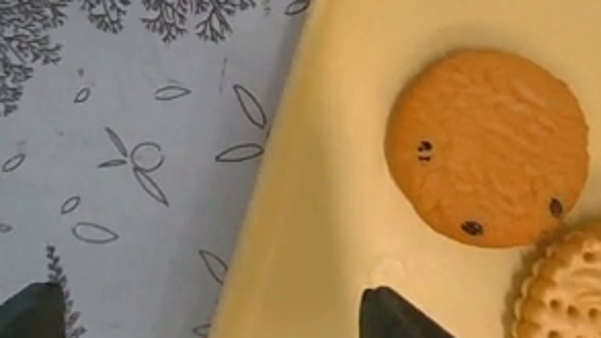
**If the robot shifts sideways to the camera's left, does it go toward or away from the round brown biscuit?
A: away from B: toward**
A: away from

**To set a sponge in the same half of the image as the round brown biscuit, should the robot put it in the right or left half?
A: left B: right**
B: right

